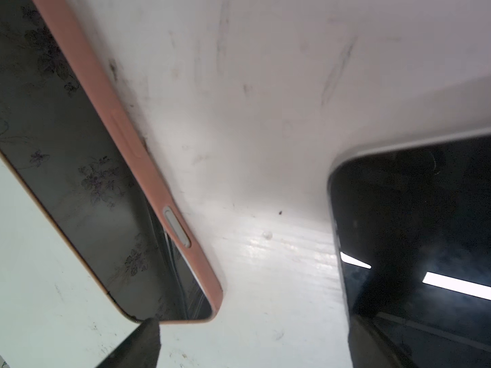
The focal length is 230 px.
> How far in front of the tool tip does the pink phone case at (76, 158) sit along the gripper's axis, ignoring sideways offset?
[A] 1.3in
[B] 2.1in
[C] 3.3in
[A] 1.3in
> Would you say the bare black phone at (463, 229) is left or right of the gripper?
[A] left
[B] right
[B] right
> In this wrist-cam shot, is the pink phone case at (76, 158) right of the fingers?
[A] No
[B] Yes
[A] No
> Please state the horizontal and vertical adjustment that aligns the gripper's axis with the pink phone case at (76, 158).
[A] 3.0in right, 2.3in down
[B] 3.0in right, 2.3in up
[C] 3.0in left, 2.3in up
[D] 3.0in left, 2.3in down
[C] 3.0in left, 2.3in up
